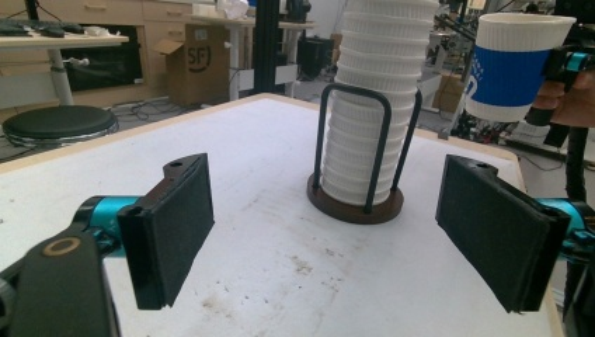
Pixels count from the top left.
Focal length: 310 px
### does the camera sit more than 14 centimetres from the surface at (37, 212)
Return a boolean.
True

### What's the distance to the surface at (446, 302) from the camera position? A rough figure will do. Say it as you would aloud.
Twenty-three centimetres

### I need the depth offset of the surface at (141, 121) relative to the surface at (105, 38), please. A rough figure will do. Say it as you would aloud.
Eighty-four centimetres

### So how far away from us is the surface at (538, 146) in this picture? A rough figure will do. Say it as you would aloud.
Two hundred thirty-seven centimetres

### how far away is the surface at (446, 302) from the surface at (105, 38)
A rough figure will do. Say it as you would aloud.
One hundred sixty-three centimetres

### does the camera sit more than 4 centimetres from the surface at (187, 238)
Return a boolean.
True

### Distance from camera to the surface at (424, 323): does it exceed 11 centimetres? Return a boolean.
True

